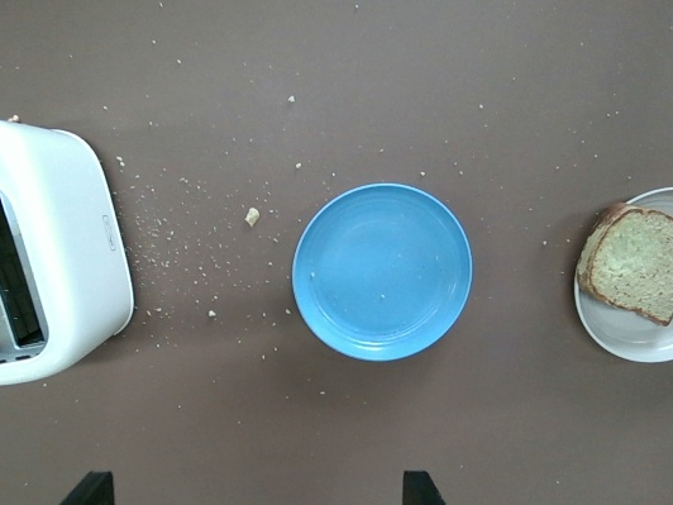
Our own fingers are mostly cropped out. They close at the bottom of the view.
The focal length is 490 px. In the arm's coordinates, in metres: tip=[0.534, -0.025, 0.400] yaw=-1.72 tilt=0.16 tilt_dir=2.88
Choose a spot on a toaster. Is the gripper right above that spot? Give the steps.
Toaster: at (61, 241)
Where the gripper would land: (288, 263)
Offset right in the image ≈ -0.186 m
Offset up in the image ≈ 0.048 m
Image right, in the arm's axes = (cos(yaw), sin(yaw)) = (cos(-1.72), sin(-1.72)) = (-0.149, -0.989)
Image up, in the arm's axes = (-sin(yaw), cos(yaw)) = (0.989, -0.149)
Move = offset right × image right + offset up × image up = -0.186 × (-0.149, -0.989) + 0.048 × (0.989, -0.149) = (0.075, 0.177) m
Target = tip + move = (0.534, -0.025) + (0.075, 0.177) = (0.609, 0.152) m
Length of the move = √(0.075² + 0.177²) = 0.192 m
Lined up (within 0.02 m)? 0.192 ≥ 0.02, so no
